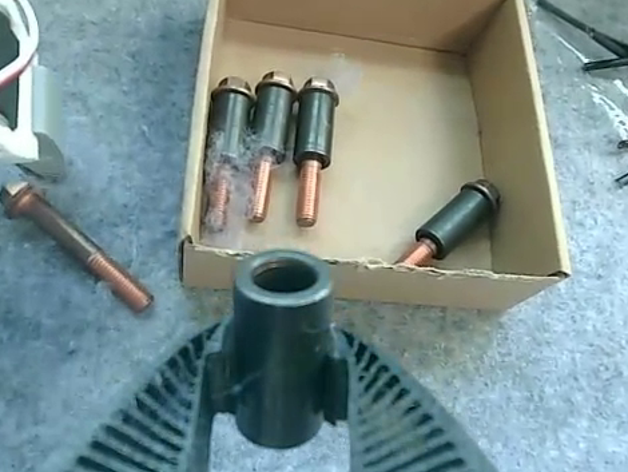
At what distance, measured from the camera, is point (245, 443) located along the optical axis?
236 millimetres

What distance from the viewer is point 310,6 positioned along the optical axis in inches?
12.17

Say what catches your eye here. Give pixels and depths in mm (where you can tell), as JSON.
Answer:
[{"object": "black cylindrical sleeve", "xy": [285, 293]}, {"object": "brown cardboard box", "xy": [364, 280], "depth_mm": 239}]

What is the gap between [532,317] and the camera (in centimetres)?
28.6

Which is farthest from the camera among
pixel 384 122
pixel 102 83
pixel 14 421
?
pixel 384 122

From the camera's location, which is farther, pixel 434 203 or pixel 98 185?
pixel 434 203

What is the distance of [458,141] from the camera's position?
31.7 centimetres

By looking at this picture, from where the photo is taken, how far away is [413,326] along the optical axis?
27.1 cm

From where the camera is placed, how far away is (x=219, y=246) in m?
0.26

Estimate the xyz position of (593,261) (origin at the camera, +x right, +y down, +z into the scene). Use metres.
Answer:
(0.142, 0.013, 0.307)

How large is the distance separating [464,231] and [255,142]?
0.10m

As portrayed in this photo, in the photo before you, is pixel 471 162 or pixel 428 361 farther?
pixel 471 162

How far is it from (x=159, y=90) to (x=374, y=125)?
10.9 cm

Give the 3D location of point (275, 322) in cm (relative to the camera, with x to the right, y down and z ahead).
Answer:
(-0.7, 1.6, 11.0)

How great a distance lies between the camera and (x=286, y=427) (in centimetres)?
12.2

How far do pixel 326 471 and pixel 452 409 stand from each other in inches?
2.40

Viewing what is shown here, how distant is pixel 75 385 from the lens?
9.10 inches
